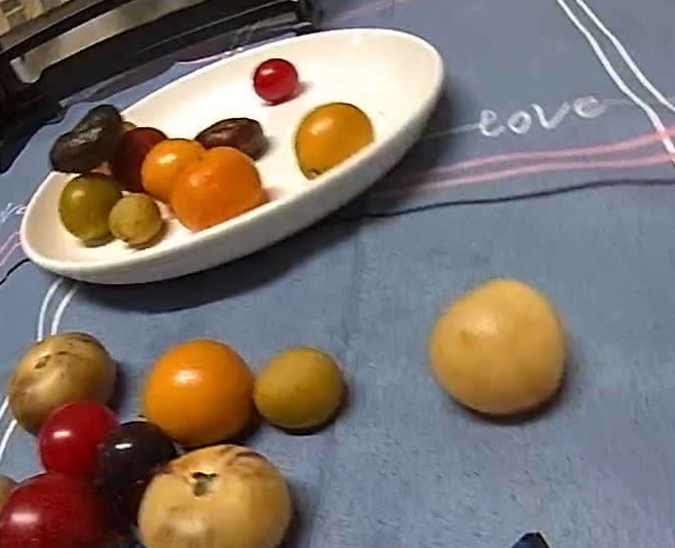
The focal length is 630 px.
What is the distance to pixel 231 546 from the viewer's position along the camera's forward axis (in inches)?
5.65

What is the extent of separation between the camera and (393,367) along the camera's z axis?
0.20 meters

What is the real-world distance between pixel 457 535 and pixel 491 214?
141 millimetres

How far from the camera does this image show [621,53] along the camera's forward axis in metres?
0.33

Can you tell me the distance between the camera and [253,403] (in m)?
0.20

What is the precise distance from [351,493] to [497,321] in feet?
0.21

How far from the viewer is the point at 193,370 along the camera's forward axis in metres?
0.19

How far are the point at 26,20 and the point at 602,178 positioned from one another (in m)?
1.31

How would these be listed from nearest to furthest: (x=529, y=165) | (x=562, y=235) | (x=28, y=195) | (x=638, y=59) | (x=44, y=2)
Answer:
(x=562, y=235) < (x=529, y=165) < (x=638, y=59) < (x=28, y=195) < (x=44, y=2)

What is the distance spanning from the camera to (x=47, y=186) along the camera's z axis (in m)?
0.38

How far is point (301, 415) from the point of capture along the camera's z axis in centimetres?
18.9

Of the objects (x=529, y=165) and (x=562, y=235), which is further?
(x=529, y=165)

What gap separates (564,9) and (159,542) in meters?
0.43

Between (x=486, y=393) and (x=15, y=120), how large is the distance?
0.64 metres

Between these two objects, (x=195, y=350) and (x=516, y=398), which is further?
(x=195, y=350)

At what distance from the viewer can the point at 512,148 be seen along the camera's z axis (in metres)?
0.29

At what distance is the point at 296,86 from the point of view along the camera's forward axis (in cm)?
41.5

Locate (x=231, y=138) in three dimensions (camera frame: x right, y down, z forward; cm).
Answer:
(-5.8, -7.7, 34.3)

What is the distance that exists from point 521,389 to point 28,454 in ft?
0.63

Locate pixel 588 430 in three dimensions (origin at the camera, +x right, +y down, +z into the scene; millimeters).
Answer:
(70, 42, 162)

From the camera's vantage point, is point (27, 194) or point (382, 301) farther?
point (27, 194)

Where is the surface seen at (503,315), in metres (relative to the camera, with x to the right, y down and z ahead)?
(0.045, 0.010, 0.166)

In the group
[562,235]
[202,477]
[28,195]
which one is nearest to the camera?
[202,477]
